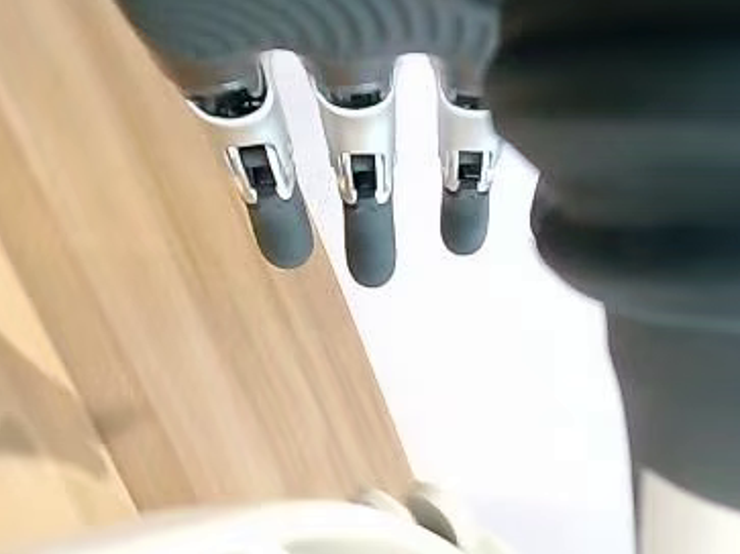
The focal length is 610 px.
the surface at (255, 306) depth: 15.5 centimeters.
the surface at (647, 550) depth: 7.3 centimeters.
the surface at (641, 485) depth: 7.0 centimeters.
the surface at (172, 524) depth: 8.7 centimeters.
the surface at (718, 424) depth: 5.9 centimeters.
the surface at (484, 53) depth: 7.5 centimeters.
